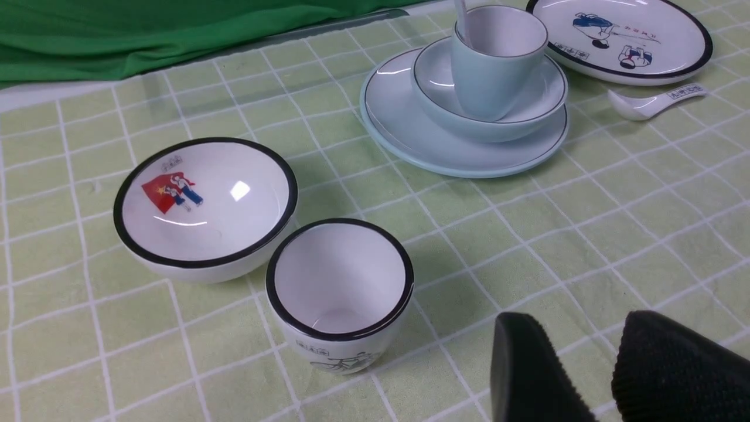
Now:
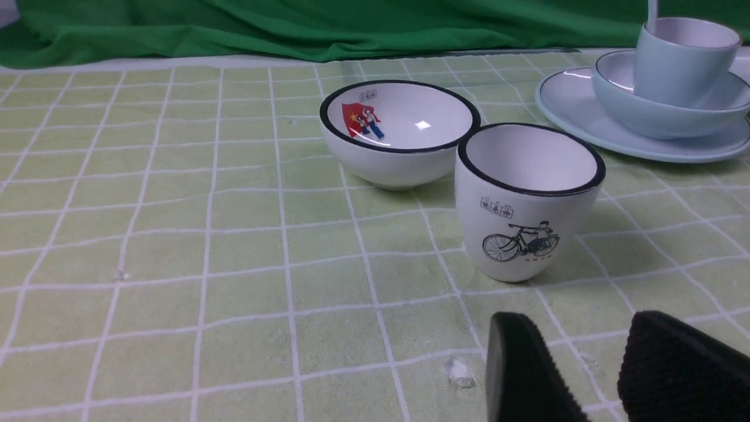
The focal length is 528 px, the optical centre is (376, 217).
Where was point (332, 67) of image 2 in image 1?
[134, 86]
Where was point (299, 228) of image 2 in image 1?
[121, 353]
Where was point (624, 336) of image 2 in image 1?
[453, 413]
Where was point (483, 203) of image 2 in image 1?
[299, 343]
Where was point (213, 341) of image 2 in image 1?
out of view
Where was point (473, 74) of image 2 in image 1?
[296, 70]
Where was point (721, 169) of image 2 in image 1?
[541, 167]
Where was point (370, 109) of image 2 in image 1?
[179, 174]
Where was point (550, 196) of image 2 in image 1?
[358, 337]
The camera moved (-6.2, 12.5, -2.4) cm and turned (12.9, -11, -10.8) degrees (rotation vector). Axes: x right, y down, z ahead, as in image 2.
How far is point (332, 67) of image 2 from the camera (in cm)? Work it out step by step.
Same point in image 1: (134, 86)
Lens distortion: small
Without the rotation = (134, 86) rotated by (-12.9, 11, 10.8) degrees = (269, 182)
Disparity in y = 182 − 67 = 115 px
Pixels from centre = 182 − 217 = -35 px
Depth = (focal length × move down − pixels from centre × move ahead) / disparity = (528 × 12.5 − (-35) × (-2.4)) / 115 = (6600 − 84) / 115 = 6516 / 115 = 56.7 cm
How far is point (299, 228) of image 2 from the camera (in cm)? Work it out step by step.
Same point in image 1: (121, 353)
Lens distortion: small
Without the rotation = (121, 353) rotated by (-12.9, 11, 10.8) degrees = (191, 430)
Disparity in y = 430 − 228 = 202 px
Pixels from centre = 430 − 217 = 213 px
Depth = (focal length × move down − pixels from centre × move ahead) / disparity = (528 × 12.5 − 213 × (-2.4)) / 202 = (6600 − (-511.2)) / 202 = 7111.2 / 202 = 35.2 cm
